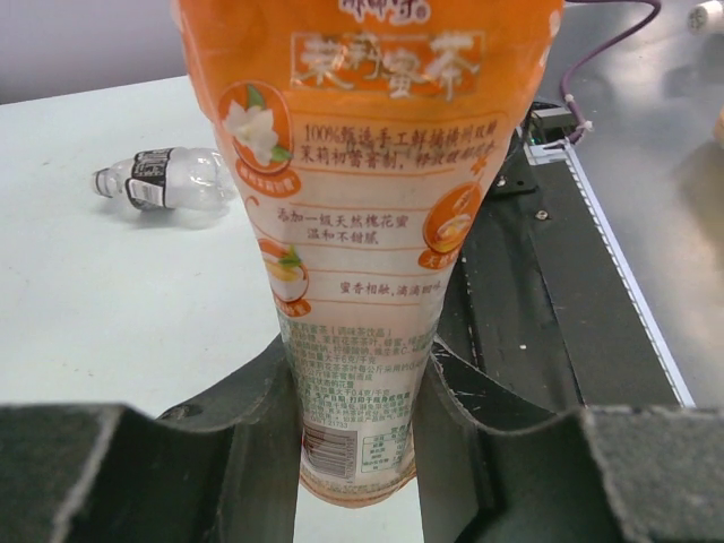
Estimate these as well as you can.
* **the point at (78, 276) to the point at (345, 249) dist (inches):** 17.9
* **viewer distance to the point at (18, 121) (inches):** 25.3
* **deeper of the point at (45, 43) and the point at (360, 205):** point at (45, 43)
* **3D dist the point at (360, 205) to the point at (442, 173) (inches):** 0.5
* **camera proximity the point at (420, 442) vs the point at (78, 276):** point at (420, 442)
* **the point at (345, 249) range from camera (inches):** 3.0
